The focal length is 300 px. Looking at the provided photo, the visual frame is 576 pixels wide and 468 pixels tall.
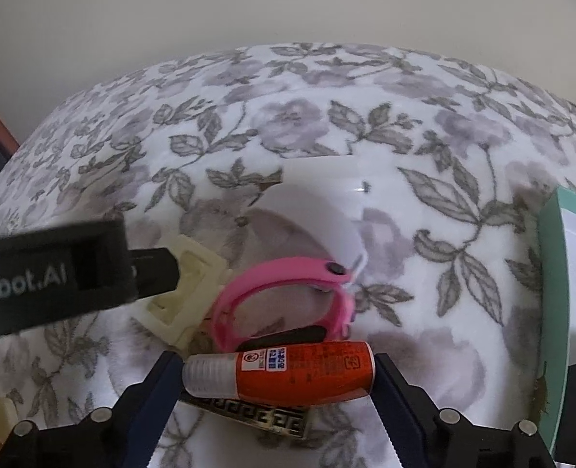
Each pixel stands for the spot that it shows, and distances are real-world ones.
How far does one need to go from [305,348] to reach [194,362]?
0.044 metres

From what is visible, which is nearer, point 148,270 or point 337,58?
point 148,270

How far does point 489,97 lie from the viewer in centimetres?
22.3

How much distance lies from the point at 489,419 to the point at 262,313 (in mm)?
130

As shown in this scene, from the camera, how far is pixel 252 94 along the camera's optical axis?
0.916ft

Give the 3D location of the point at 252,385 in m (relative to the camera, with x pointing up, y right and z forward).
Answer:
(-0.055, -0.012, 0.098)

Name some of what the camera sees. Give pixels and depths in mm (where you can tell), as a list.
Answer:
- orange glue tube [291,372]: 99 mm
- pink clip [281,297]: 152 mm
- teal-rimmed box [554,321]
- patterned bar [262,420]: 106 mm

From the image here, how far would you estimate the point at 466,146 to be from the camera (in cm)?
19.0

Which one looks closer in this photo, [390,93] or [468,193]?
[468,193]

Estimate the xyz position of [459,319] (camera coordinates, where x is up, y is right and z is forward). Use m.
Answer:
(-0.040, 0.087, 0.127)

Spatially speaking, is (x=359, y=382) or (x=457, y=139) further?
(x=457, y=139)

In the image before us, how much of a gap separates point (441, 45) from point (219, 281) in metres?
0.372

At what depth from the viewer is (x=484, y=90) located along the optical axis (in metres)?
0.231

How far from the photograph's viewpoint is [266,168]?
20.9 cm

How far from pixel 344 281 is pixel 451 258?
7.7cm

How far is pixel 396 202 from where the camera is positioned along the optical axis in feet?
0.566

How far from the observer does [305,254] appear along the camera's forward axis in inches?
5.18

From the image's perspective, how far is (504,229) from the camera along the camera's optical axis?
0.149m
